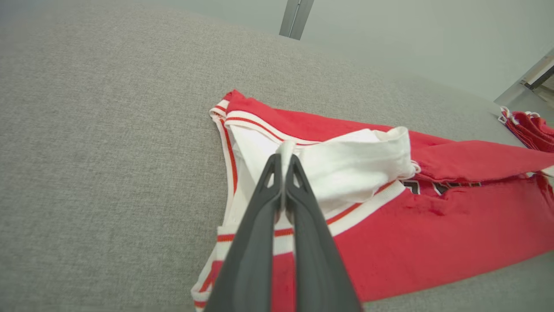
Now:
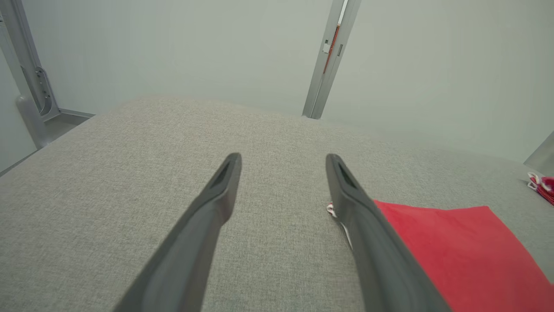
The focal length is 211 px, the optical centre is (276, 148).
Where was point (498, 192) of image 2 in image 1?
[472, 121]
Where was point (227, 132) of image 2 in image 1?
[180, 40]
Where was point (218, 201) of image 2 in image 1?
on the gripper
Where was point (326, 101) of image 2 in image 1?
[305, 24]
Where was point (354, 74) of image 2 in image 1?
out of view
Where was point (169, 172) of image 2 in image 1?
[101, 81]
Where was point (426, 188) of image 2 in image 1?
[406, 112]
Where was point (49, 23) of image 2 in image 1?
out of view
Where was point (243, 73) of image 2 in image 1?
out of view
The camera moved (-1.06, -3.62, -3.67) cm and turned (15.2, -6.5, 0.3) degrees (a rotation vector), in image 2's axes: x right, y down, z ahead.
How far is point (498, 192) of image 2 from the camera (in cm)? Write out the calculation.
Same point in image 1: (472, 121)
Lens distortion: too large to triangulate
Depth ≈ 35.4 cm
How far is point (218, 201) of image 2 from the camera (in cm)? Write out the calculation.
Same point in image 1: it moves with the camera, so can't triangulate
Depth ≈ 7.9 cm
